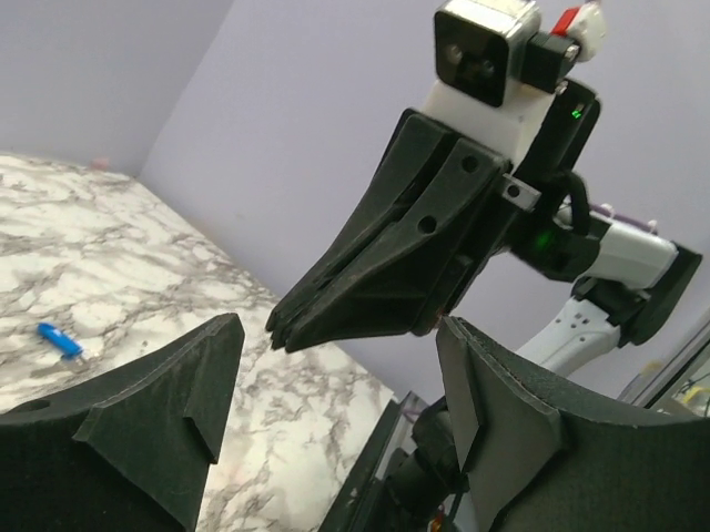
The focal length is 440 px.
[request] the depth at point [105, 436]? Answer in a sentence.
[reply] Measured from the camera, point [105, 436] is 6.9 centimeters away.
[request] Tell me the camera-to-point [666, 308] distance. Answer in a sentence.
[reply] Point [666, 308] has a depth from the camera of 47.3 centimeters.
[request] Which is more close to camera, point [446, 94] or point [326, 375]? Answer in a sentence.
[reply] Point [446, 94] and point [326, 375] differ in depth, and the closer of them is point [446, 94].
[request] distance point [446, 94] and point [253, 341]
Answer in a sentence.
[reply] The Euclidean distance from point [446, 94] to point [253, 341] measures 51.4 centimeters.
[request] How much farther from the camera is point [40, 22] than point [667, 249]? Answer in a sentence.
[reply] The camera's distance to point [40, 22] is greater than its distance to point [667, 249] by 17.4 centimeters.
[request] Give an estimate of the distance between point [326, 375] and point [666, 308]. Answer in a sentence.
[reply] In the real scene, point [326, 375] and point [666, 308] are separated by 46.8 centimeters, point to point.
